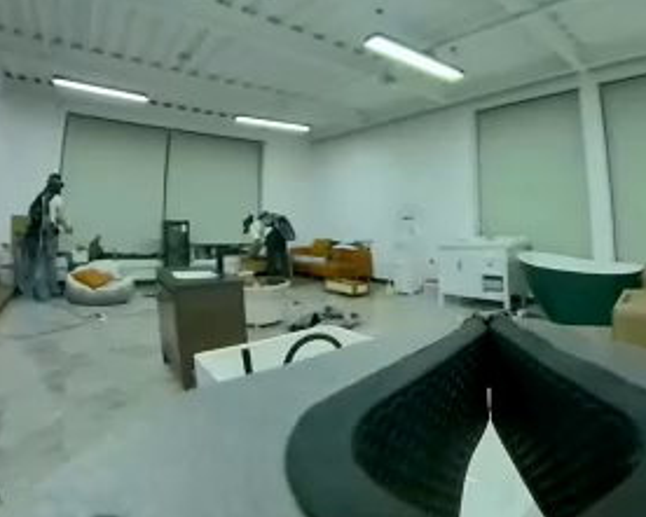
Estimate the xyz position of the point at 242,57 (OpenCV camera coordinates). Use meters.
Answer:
(-1.037, -2.126, 3.725)

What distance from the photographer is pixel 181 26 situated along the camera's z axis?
10.041 feet

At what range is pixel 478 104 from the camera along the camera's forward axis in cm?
393.8

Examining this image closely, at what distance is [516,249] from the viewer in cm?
354.2

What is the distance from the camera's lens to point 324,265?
19.241 feet

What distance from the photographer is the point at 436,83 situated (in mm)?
3944

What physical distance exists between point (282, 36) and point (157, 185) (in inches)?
161.22

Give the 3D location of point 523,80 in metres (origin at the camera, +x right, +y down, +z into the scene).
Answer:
(2.131, -1.931, 3.133)

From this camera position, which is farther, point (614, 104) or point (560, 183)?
point (560, 183)

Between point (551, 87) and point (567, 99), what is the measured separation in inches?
9.77

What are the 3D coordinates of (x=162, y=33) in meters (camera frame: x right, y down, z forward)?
(-1.773, -2.046, 3.239)

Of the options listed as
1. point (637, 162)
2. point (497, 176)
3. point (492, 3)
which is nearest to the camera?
point (492, 3)

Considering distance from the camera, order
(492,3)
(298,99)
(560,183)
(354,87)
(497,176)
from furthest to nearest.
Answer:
(298,99) > (354,87) > (497,176) > (560,183) > (492,3)

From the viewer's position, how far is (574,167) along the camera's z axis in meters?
3.10

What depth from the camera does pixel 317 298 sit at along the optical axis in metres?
5.09

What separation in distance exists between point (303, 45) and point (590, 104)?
3.09 metres

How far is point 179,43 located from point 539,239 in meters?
4.56

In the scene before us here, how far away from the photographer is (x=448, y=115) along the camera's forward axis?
435.5 centimetres

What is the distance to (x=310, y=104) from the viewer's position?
5.36 metres

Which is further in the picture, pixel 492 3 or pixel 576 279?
pixel 576 279

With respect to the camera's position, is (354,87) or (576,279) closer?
(576,279)

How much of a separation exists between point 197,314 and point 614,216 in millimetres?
3807

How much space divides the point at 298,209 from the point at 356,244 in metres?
1.65
